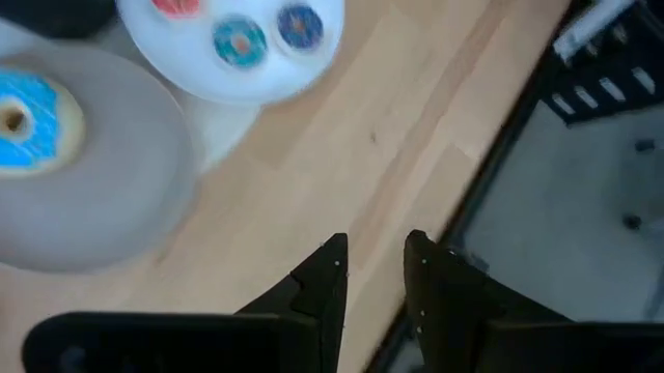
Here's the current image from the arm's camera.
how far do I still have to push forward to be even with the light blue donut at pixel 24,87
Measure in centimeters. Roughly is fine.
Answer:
Roughly 16 cm.
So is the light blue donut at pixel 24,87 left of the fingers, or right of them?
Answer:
Left for the light blue donut at pixel 24,87.
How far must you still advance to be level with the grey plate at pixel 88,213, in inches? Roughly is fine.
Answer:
6 in along the approach axis.
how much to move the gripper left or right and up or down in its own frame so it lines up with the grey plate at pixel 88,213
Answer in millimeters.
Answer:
Move the gripper 222 mm to the left and 61 mm down.
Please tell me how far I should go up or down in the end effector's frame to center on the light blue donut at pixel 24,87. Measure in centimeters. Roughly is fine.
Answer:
The gripper should go 4 cm up.
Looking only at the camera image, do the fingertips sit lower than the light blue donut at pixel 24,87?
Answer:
Yes.
